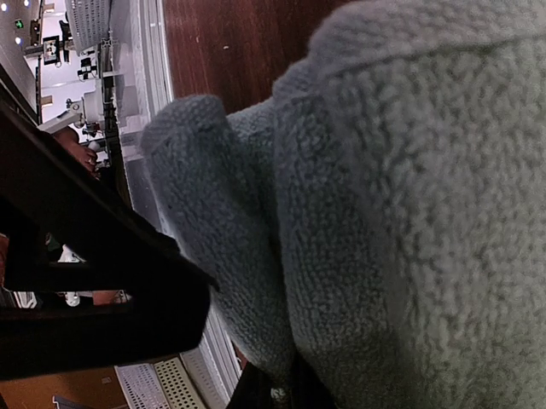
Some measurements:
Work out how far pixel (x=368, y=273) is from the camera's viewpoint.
64 millimetres
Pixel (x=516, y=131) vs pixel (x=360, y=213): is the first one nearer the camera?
Yes
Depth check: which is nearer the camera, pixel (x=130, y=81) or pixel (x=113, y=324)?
Pixel (x=113, y=324)
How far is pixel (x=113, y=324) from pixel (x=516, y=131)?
85 millimetres
